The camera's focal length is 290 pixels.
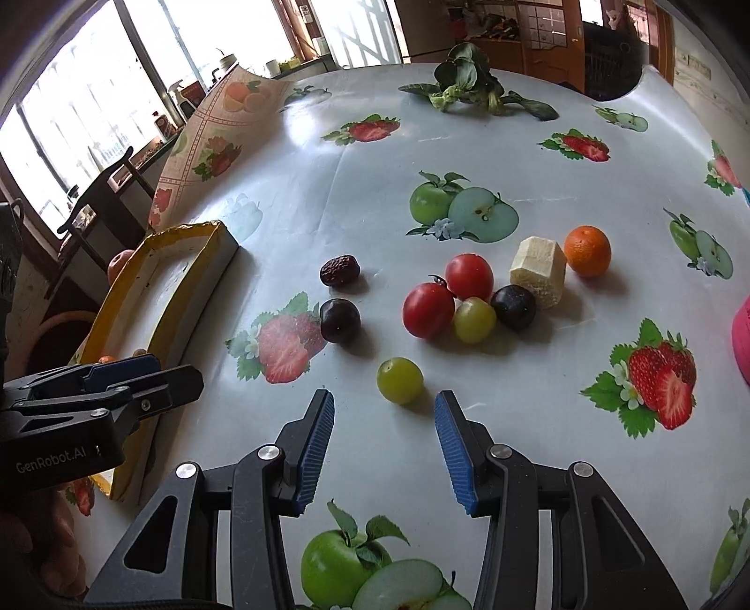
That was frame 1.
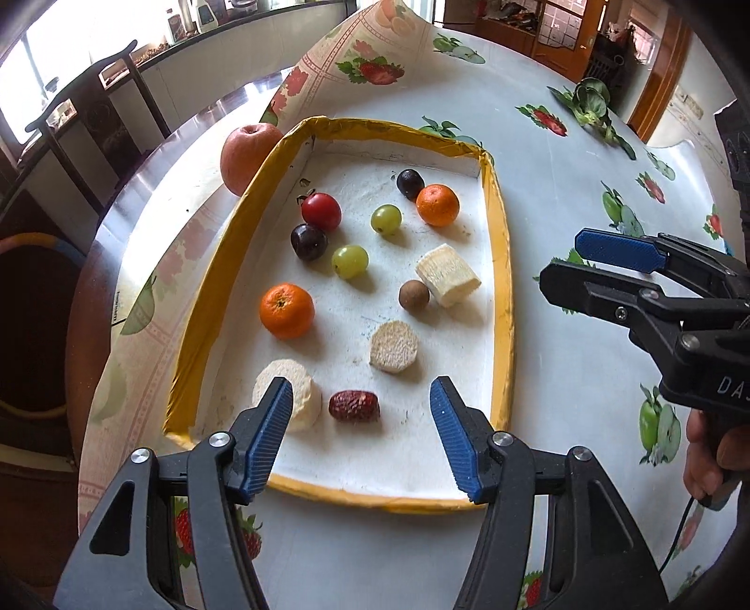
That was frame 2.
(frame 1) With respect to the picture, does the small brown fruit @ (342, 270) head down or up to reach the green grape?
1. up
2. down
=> 2
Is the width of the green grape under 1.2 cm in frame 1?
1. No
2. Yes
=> 1
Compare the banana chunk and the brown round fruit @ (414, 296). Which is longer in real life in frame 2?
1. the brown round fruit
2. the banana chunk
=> 2
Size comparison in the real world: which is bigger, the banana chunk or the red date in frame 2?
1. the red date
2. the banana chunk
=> 2
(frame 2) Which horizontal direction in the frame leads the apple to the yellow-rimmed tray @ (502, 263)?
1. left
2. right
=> 2
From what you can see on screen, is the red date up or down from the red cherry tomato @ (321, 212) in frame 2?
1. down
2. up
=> 1
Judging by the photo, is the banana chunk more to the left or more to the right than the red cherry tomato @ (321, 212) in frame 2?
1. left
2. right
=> 2
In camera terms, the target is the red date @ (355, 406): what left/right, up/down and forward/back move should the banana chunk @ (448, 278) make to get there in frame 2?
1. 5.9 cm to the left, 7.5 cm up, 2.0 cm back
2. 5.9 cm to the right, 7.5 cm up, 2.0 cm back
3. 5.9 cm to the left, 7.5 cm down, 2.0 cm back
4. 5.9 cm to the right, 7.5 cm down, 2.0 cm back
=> 3
